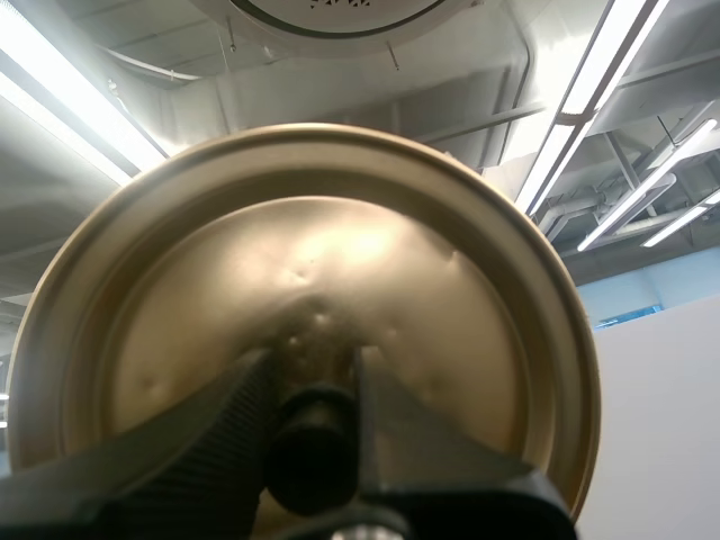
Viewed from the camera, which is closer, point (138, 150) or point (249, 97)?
point (138, 150)

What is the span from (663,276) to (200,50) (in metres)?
4.829

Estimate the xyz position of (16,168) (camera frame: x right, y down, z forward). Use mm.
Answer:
(-1764, -505, 2174)

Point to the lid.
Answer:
(305,282)

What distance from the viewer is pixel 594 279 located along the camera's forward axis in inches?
187.54

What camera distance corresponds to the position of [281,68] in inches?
79.81

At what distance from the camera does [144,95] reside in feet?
6.594

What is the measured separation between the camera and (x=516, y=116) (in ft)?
7.907

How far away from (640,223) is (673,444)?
15.234ft

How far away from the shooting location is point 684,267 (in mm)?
4571

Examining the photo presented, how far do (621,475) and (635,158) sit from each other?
12.270ft

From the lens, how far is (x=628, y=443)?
465 millimetres

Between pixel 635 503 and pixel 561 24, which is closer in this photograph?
pixel 635 503

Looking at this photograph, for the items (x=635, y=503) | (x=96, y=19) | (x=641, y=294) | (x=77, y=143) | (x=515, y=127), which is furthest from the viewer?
(x=641, y=294)

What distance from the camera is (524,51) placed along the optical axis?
2098 mm

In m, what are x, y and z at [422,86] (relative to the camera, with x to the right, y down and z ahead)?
(0.276, -0.924, 2.205)

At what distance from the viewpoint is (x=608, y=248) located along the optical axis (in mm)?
4856

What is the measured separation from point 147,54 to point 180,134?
364 mm
